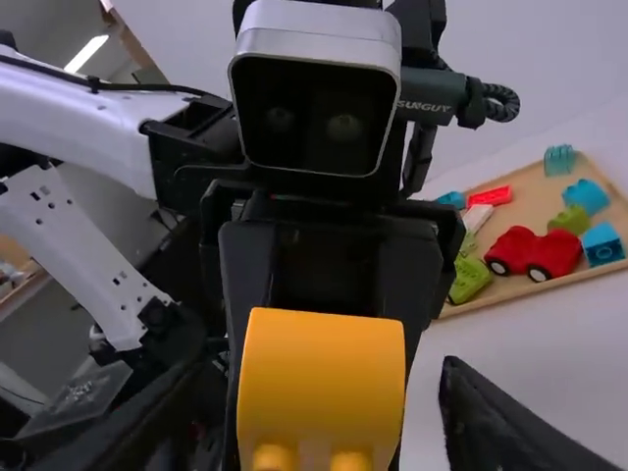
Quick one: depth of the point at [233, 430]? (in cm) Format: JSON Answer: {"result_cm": 9.5}
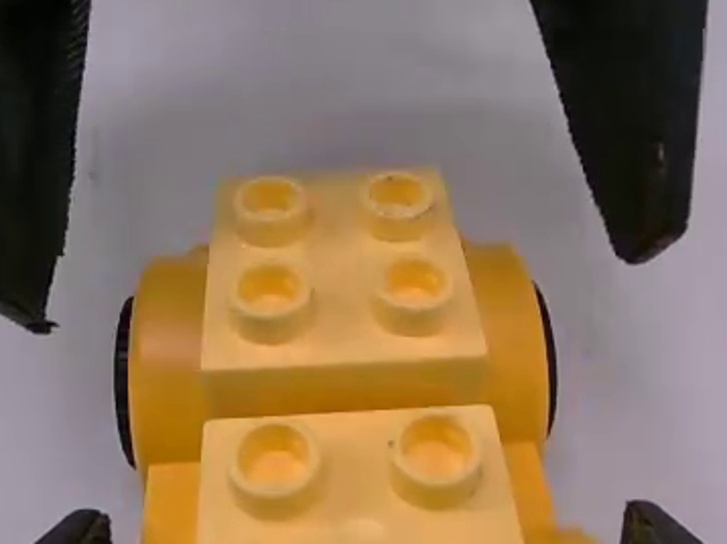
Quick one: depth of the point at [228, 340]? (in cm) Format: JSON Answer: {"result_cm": 9.1}
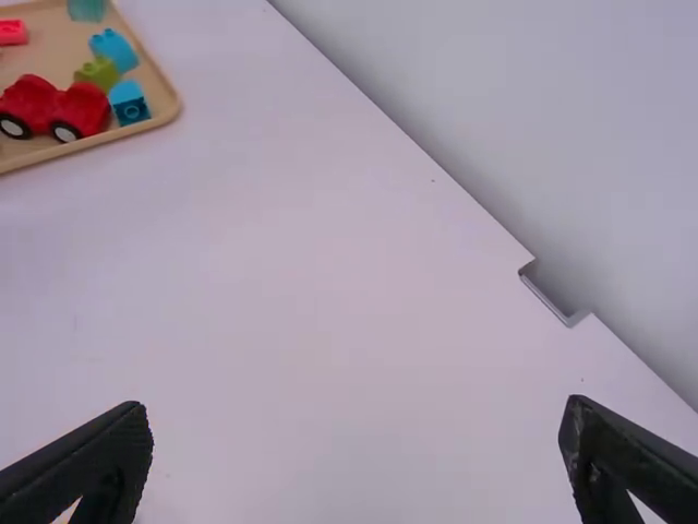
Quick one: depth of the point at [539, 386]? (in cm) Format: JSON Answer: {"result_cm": 32.6}
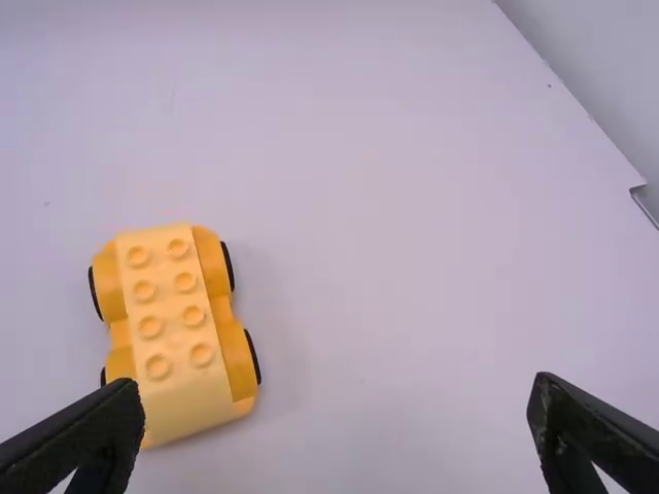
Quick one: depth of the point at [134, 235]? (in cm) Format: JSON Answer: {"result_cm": 17.3}
